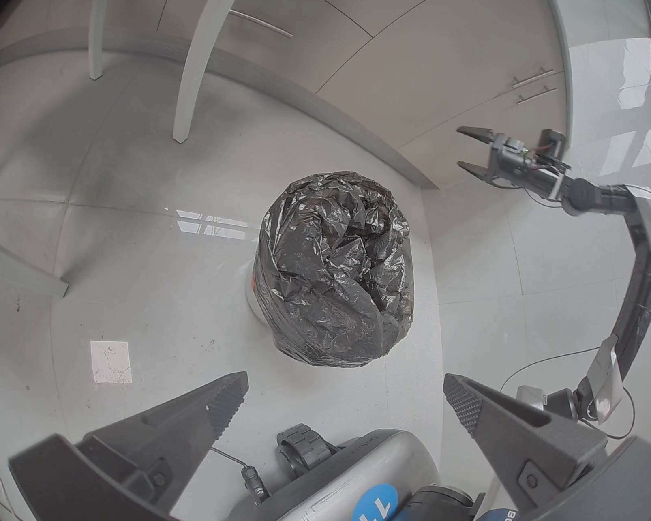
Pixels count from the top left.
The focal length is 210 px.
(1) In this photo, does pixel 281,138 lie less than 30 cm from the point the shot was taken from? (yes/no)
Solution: No
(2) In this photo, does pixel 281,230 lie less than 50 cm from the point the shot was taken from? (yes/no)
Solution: Yes
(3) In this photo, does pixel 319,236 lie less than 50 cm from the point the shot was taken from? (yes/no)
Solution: Yes
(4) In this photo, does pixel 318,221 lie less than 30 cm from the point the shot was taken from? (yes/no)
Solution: Yes
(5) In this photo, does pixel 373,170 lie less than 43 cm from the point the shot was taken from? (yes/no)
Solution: No
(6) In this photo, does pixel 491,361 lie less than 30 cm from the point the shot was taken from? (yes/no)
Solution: No
